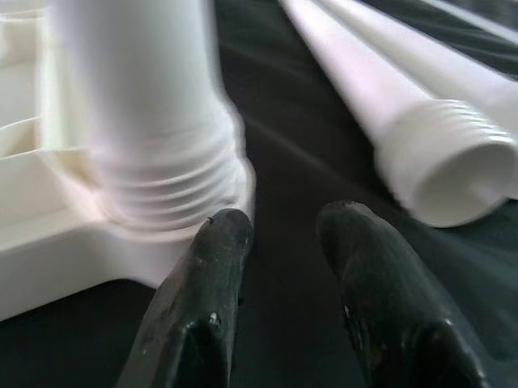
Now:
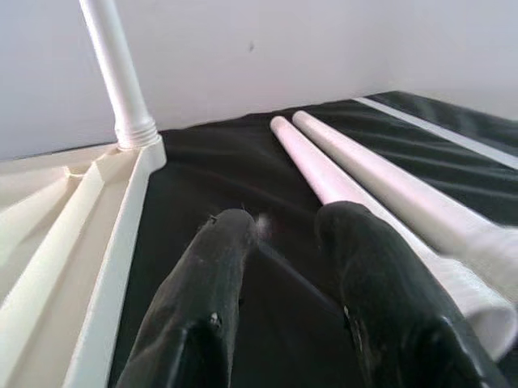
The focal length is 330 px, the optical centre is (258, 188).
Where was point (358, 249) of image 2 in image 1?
on the gripper
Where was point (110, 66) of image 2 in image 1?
out of view
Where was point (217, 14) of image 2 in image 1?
out of view
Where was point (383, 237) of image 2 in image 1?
on the gripper
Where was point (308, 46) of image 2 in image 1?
out of view
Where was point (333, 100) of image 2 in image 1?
out of view
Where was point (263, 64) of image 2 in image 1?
out of view
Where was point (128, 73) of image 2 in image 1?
out of view
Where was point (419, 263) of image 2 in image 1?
on the gripper
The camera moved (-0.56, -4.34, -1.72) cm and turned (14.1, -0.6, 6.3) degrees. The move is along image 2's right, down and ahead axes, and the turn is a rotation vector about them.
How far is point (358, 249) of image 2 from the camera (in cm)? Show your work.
Same point in image 1: it moves with the camera, so can't triangulate
Depth ≈ 7.3 cm
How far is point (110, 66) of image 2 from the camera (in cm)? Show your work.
Same point in image 1: out of view, so can't triangulate
Depth ≈ 34.8 cm
